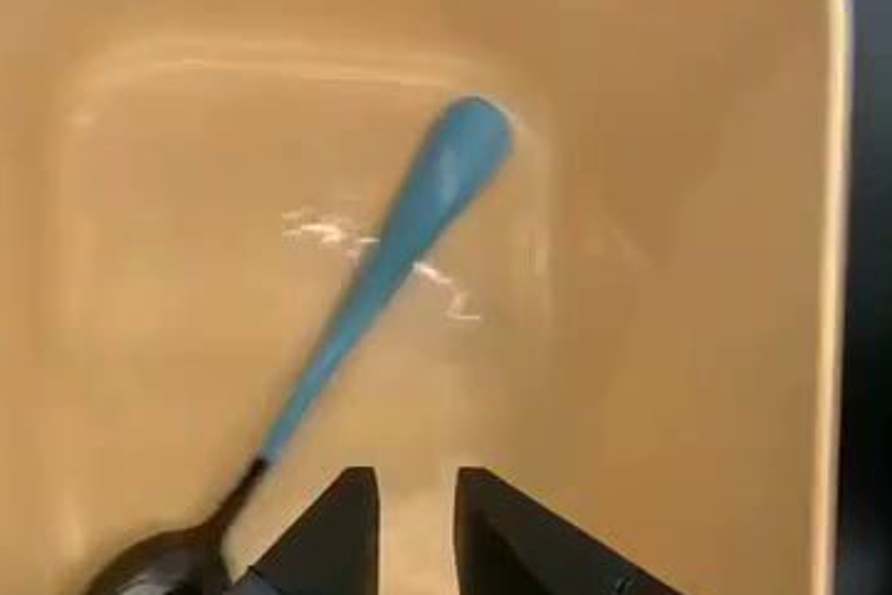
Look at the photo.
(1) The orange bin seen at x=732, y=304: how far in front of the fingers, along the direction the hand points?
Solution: 5 centimetres.
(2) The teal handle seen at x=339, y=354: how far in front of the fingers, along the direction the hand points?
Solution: 9 centimetres.
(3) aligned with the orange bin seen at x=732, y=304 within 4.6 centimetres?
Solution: No.
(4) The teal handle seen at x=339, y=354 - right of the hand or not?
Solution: No.
